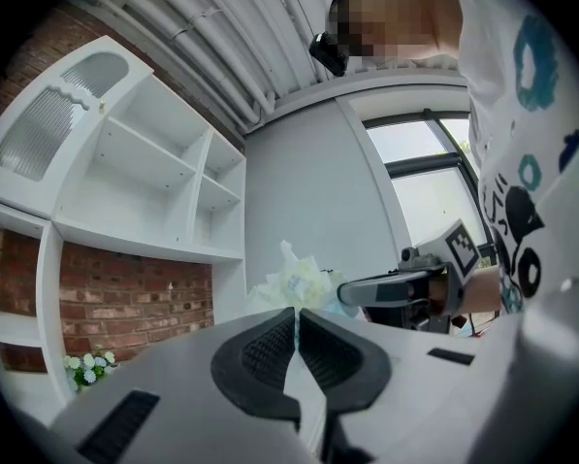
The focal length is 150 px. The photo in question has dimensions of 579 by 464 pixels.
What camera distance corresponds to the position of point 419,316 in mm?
137

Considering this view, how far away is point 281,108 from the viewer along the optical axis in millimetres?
1263

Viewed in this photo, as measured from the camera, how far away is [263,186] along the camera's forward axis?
119.4cm

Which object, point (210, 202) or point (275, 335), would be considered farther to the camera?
point (210, 202)

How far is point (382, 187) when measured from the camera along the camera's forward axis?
80.6cm

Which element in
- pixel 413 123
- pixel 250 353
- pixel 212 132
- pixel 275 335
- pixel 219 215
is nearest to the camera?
pixel 250 353

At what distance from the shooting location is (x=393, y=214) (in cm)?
74.8

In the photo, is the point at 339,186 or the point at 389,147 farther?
the point at 389,147

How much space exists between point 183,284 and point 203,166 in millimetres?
590

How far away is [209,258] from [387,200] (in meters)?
1.012

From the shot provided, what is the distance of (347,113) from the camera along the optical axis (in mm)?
1058

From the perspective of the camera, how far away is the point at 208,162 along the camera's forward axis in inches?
32.88

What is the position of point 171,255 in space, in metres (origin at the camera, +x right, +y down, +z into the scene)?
(-0.470, 0.091, 0.490)

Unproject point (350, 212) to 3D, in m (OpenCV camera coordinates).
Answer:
(0.378, -0.125, 0.863)

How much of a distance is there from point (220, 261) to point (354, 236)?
0.758 m

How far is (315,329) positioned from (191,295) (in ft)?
2.774

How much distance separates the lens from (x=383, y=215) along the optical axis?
778mm
